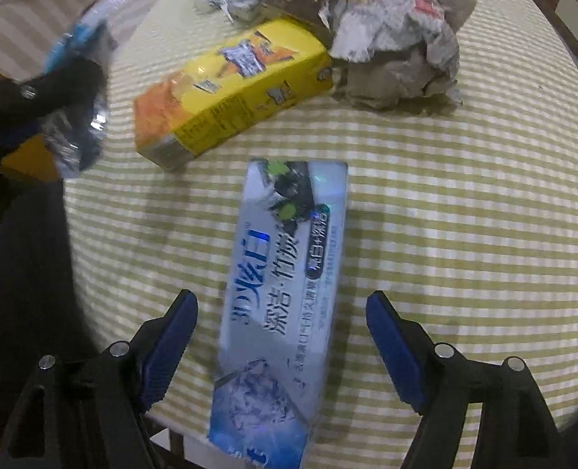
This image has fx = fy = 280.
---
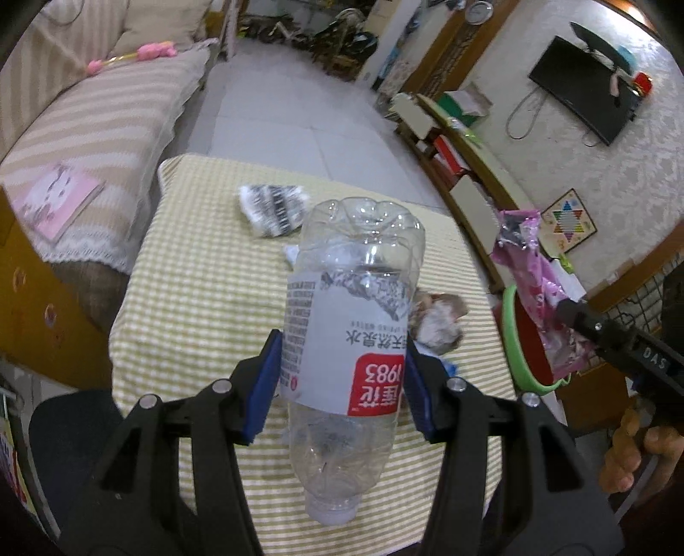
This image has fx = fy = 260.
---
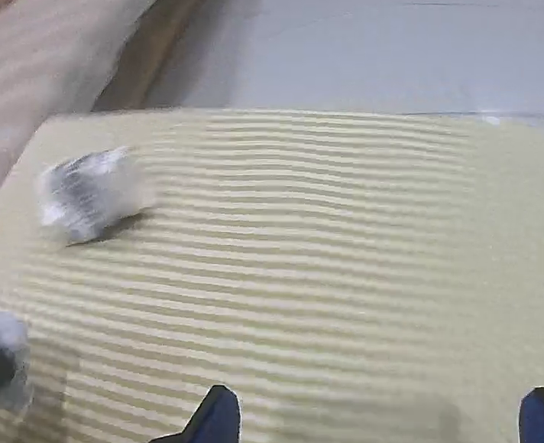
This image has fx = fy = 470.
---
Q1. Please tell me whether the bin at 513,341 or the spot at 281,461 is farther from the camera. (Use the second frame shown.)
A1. bin at 513,341

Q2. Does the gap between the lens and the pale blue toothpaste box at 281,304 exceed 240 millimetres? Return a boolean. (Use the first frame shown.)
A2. False

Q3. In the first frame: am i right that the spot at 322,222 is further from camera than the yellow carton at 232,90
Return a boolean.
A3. False

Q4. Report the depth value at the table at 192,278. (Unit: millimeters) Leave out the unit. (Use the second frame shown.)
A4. 242

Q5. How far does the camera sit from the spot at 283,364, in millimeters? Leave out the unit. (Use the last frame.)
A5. 251

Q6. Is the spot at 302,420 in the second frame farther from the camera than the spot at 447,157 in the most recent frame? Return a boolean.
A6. False

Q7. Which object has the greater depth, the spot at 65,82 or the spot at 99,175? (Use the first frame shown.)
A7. spot at 99,175

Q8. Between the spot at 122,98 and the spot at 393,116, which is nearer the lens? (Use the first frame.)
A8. spot at 393,116

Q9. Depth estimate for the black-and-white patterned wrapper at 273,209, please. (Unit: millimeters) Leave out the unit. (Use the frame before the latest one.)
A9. 301

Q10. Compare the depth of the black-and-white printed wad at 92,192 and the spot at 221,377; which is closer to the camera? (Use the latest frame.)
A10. spot at 221,377

